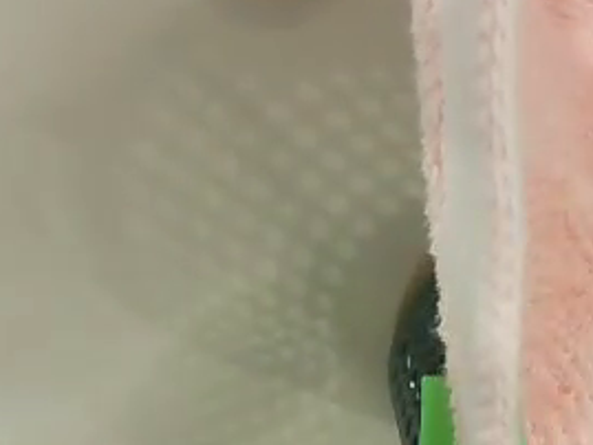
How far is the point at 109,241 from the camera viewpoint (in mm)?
514

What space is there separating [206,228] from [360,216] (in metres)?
0.102

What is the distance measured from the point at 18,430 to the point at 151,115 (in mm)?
254

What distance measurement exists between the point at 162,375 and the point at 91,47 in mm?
228

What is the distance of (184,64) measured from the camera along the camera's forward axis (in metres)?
0.480

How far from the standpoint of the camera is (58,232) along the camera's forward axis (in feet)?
1.667

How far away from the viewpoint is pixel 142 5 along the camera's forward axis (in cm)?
46.6

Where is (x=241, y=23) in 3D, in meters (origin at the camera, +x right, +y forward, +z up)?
(-0.036, 0.475, 0.120)

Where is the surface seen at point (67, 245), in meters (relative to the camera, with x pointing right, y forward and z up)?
(-0.151, 0.511, -0.015)

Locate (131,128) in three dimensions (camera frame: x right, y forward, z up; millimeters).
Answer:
(-104, 491, 58)

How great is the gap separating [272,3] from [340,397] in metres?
0.282

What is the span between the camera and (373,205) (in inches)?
20.66

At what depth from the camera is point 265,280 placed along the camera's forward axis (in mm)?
535

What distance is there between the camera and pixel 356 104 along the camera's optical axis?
500 mm

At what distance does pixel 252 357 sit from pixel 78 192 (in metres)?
0.165

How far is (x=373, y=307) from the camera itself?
21.65 inches

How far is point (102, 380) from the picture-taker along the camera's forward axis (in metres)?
0.547

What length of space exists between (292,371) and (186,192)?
15.0cm
